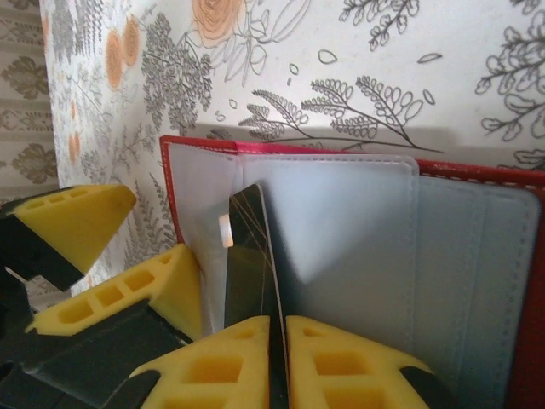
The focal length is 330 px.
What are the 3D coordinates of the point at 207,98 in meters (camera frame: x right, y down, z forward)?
(-0.029, -0.045, 0.142)

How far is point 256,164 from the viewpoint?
10.8 centimetres

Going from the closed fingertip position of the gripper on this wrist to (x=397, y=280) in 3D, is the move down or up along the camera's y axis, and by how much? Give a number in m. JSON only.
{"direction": "up", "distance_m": 0.018}

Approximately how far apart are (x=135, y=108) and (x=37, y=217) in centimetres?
8.7

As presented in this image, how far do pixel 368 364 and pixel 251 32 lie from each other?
10.7cm

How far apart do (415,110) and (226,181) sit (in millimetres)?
70

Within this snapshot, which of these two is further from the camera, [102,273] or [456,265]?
[102,273]

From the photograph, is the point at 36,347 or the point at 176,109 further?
the point at 176,109

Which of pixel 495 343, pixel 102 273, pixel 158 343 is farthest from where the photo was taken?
pixel 102 273

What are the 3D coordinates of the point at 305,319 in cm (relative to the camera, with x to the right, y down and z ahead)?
(0.8, 3.0, 8.5)

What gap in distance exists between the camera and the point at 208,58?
13.8cm

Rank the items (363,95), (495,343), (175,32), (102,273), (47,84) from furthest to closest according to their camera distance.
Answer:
(47,84) → (102,273) → (175,32) → (363,95) → (495,343)

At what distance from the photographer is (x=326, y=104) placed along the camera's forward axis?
0.303 feet

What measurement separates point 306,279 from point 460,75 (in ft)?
0.206

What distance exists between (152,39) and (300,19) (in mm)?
119

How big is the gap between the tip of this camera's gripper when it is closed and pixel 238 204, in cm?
4.2

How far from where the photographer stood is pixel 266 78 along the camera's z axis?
0.111 metres

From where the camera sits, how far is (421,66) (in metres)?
0.071

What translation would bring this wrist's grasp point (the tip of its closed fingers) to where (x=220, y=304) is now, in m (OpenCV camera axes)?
(-0.024, 0.006, 0.045)

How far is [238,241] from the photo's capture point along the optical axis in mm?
113

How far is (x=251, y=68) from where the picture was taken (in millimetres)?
117

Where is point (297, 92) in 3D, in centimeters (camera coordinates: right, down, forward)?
(0.7, -3.4, 10.1)

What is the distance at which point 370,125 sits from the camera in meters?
0.082

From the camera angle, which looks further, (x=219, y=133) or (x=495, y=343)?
(x=219, y=133)

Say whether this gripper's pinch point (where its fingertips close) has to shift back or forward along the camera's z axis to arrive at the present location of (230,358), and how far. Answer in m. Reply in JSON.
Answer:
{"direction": "back", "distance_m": 0.022}

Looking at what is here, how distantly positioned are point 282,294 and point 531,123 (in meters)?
0.077

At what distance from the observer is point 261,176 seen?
0.349ft
